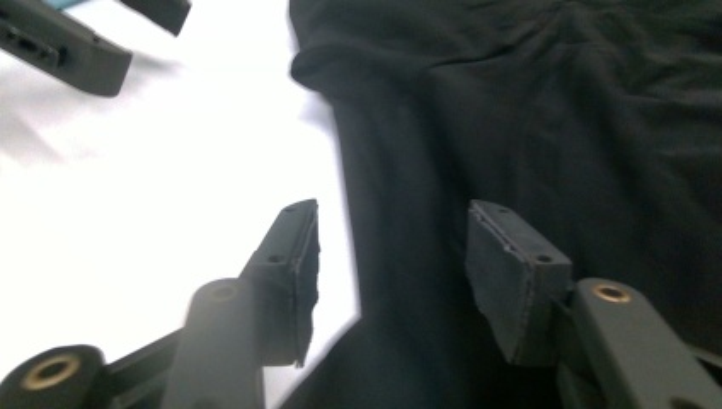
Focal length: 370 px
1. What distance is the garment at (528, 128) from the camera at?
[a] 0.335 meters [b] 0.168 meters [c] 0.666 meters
b
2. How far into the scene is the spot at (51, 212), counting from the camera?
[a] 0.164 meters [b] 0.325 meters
a
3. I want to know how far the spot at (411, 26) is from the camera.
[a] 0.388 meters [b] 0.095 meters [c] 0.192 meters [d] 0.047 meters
c
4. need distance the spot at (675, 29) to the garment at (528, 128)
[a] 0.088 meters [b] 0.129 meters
b
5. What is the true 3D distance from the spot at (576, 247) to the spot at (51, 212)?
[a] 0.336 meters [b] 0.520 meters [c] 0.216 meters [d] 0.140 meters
c
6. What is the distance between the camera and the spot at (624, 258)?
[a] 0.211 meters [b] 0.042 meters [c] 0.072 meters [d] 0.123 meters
d
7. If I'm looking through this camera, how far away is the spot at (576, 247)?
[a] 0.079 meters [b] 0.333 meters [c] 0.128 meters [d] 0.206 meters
c
